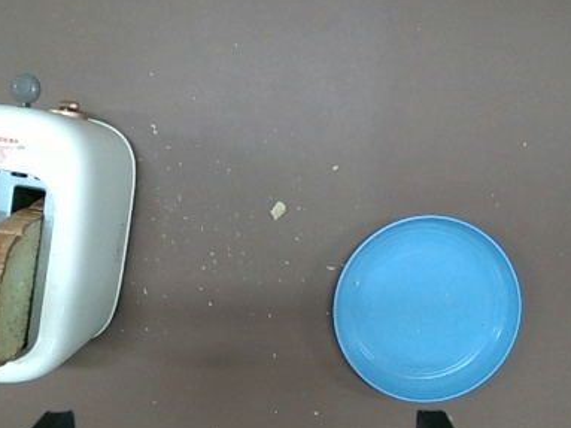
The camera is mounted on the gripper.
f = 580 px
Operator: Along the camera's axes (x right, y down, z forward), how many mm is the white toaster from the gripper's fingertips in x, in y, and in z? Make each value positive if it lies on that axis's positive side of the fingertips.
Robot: (-193, -101, 283)
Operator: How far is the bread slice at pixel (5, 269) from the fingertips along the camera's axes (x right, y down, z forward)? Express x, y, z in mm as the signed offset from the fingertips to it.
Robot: (-181, -18, 230)
